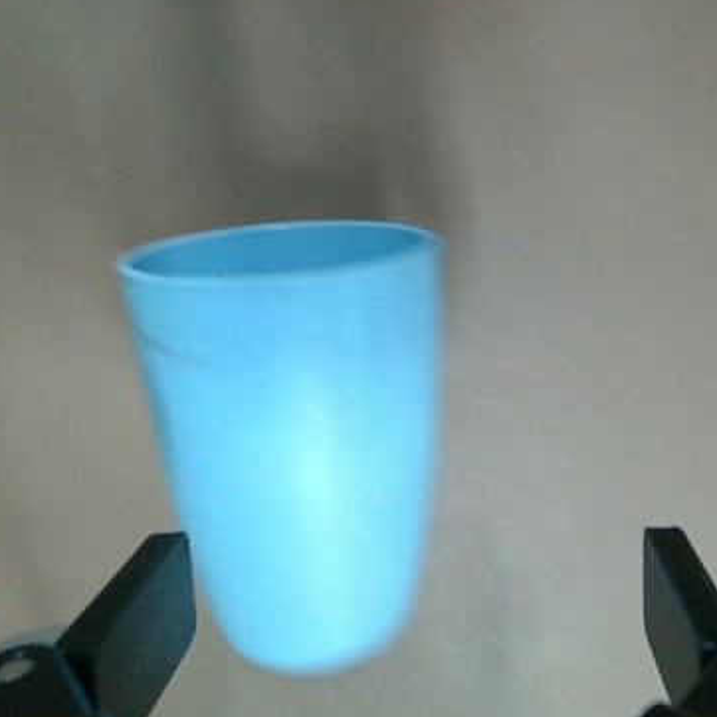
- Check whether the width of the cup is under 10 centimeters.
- Yes.
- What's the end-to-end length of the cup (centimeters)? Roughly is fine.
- 12 centimeters.
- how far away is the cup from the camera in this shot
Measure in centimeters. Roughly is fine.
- 17 centimeters.
